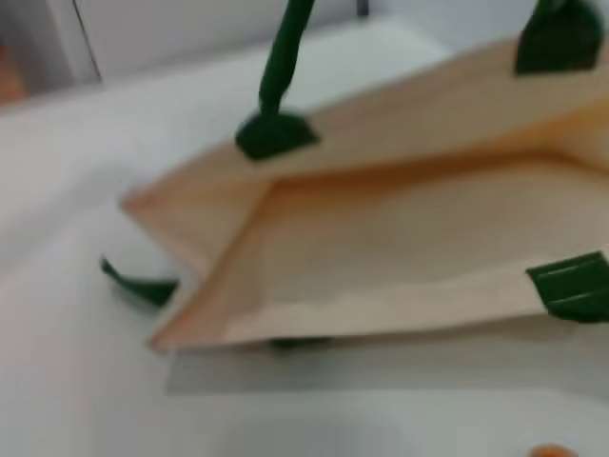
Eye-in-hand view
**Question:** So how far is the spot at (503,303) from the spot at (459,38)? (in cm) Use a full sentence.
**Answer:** The vector from the spot at (503,303) to the spot at (459,38) has a length of 45.2 cm.

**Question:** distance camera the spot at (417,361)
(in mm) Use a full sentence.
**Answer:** From the viewpoint of this photo, the spot at (417,361) is 332 mm away.

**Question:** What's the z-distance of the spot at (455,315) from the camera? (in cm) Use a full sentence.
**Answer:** The estimated depth of the spot at (455,315) from the camera is 34.2 cm.

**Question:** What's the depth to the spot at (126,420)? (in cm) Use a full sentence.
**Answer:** The distance between the lens and the spot at (126,420) is 31.7 cm.

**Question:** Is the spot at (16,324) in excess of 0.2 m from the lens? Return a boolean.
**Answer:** true

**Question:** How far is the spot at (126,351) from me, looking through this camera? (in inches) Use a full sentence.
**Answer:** In this image, the depth of the spot at (126,351) is roughly 13.9 in.

